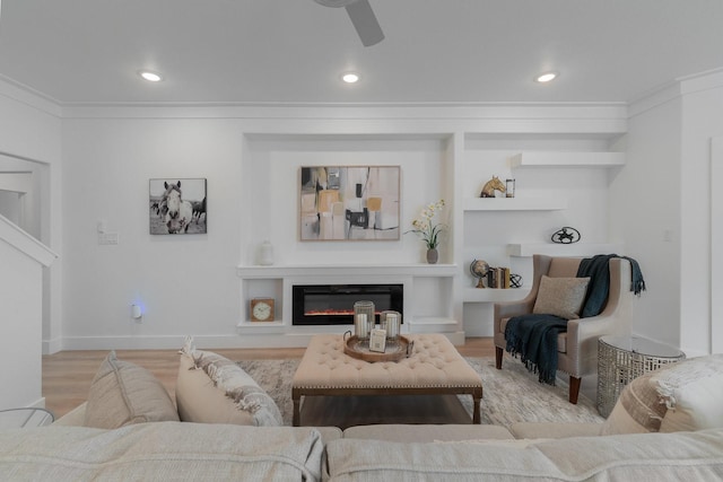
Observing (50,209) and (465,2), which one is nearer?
(465,2)

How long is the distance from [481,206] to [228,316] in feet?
9.65

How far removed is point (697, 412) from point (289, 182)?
11.6 ft

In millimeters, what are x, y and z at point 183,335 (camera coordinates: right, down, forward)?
(-1841, 982, 3430)

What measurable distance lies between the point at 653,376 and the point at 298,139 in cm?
351

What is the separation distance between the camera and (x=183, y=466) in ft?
1.69

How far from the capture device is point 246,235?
3609 mm

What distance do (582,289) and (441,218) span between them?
5.18ft

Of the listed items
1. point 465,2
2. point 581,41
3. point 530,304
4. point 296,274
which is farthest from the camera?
point 296,274

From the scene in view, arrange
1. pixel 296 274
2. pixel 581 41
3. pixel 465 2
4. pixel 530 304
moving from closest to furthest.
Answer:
pixel 465 2 < pixel 581 41 < pixel 530 304 < pixel 296 274

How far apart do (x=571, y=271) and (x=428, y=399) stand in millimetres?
1663

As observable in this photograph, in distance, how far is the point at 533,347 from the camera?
2471 millimetres

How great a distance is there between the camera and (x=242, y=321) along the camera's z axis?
3512 millimetres

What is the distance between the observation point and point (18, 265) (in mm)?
2033

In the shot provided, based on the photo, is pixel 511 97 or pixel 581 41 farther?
pixel 511 97

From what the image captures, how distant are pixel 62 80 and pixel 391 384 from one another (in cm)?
368

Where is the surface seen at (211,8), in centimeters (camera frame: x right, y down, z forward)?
(-90, -139, 198)

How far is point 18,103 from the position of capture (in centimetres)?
301

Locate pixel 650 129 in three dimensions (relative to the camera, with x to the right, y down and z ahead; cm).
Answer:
(284, -110, 327)

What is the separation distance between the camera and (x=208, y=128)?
342cm

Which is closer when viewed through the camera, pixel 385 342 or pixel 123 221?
pixel 385 342

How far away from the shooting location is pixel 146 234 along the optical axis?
3.43 m

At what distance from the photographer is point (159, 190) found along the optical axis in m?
3.40
